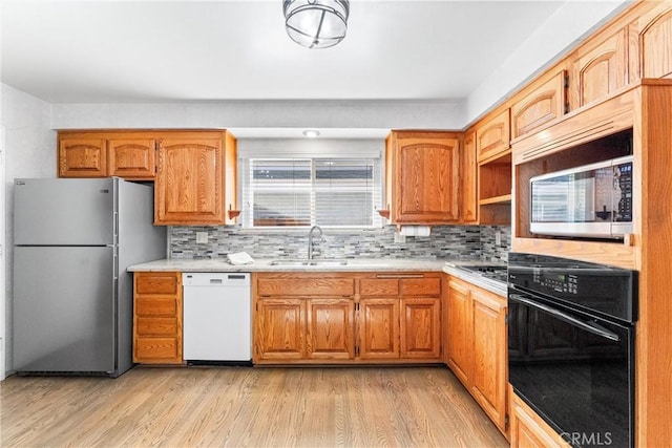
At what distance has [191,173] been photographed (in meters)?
3.44

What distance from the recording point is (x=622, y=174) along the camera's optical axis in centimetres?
106

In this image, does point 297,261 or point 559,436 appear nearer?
point 559,436

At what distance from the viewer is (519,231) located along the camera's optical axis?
166cm

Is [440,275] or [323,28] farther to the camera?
[440,275]

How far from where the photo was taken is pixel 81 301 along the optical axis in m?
3.01

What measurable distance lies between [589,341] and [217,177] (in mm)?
3046

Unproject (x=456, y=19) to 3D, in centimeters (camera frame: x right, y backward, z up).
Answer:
(65, -204, 111)

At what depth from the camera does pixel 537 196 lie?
150 cm

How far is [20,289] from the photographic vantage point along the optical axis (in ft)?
9.89

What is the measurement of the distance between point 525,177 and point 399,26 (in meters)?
1.13

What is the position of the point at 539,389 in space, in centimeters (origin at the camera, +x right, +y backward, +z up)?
(79, -147, -65)

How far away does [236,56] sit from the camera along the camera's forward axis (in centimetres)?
247

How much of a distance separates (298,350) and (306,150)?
6.32ft

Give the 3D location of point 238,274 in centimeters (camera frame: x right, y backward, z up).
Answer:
(-82, -317, -42)

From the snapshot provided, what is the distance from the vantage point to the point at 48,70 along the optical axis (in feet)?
8.96

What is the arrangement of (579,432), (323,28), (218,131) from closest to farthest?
1. (579,432)
2. (323,28)
3. (218,131)

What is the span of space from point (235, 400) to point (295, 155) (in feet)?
7.51

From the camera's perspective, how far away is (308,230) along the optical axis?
3828mm

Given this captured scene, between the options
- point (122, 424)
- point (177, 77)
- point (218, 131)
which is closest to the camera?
point (122, 424)

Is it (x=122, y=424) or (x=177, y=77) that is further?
(x=177, y=77)

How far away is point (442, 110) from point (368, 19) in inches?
64.5

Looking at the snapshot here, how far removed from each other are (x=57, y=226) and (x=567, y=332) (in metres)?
3.48
